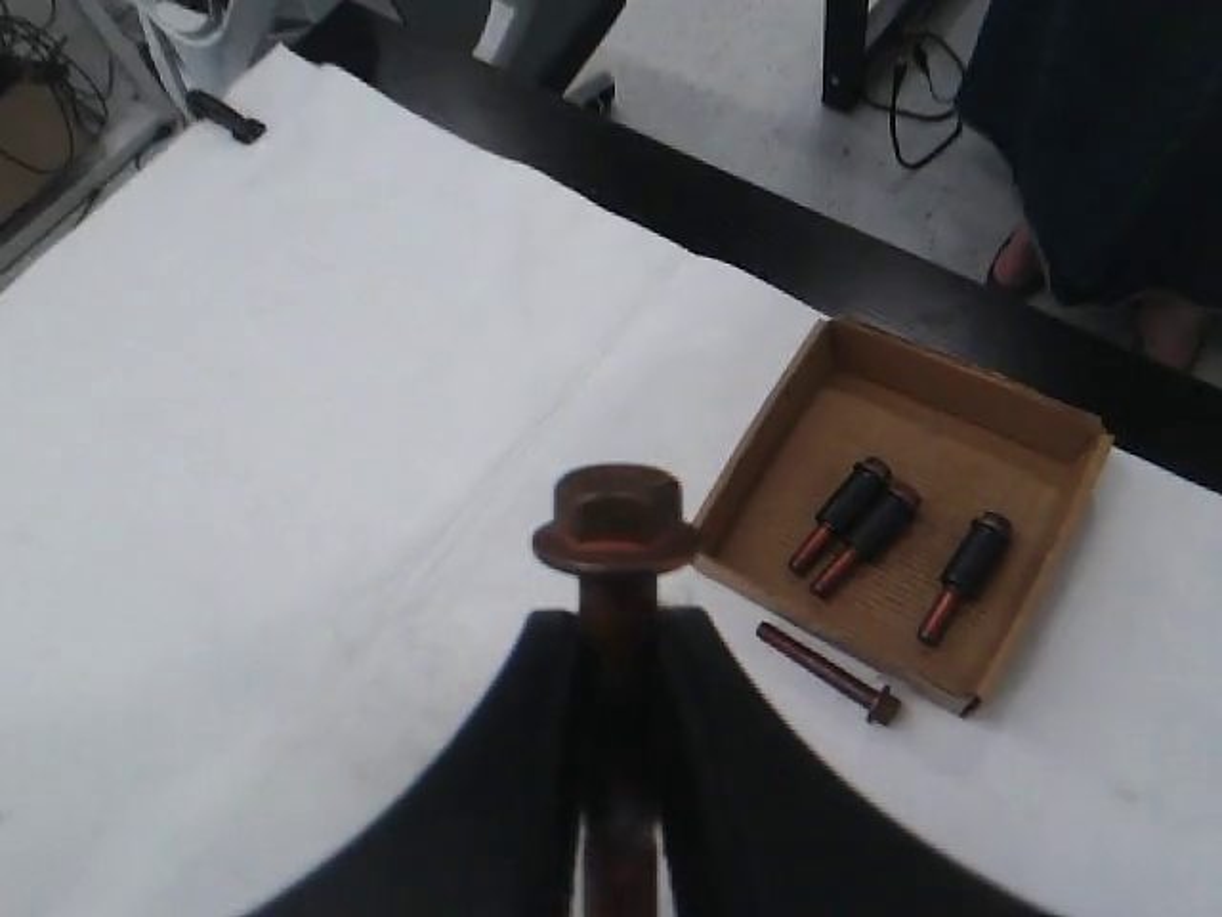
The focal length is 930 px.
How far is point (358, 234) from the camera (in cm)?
65.4
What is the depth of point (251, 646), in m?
0.52
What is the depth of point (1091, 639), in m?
0.45
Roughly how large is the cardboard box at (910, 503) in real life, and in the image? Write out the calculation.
Actual size ~ 15.4 cm
Edges: (755, 422), (1049, 577)
Size in the image = sqrt((1049 - 755)**2 + (577 - 422)**2) = 332 px
